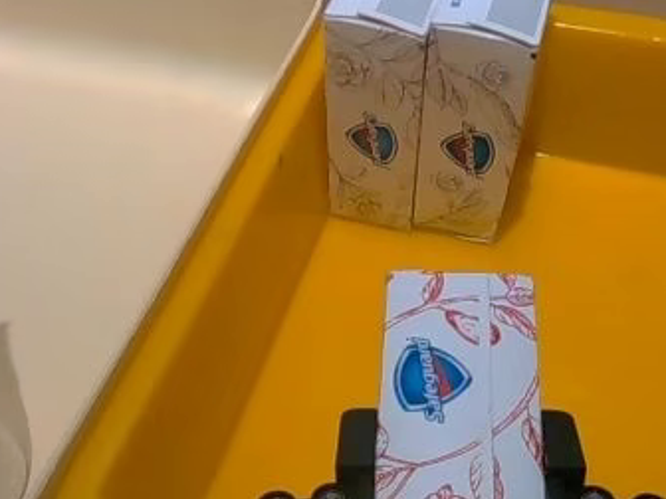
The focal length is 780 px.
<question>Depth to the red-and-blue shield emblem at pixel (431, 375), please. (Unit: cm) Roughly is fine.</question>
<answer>About 16 cm.</answer>
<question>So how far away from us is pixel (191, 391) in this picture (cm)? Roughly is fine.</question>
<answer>About 23 cm.</answer>
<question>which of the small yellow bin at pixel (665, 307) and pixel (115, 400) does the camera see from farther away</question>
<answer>The small yellow bin at pixel (665, 307).</answer>
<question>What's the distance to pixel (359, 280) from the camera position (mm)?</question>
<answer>About 311 mm.</answer>
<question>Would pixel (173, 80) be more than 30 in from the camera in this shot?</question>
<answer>No.</answer>
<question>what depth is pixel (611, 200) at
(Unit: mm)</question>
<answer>About 329 mm.</answer>
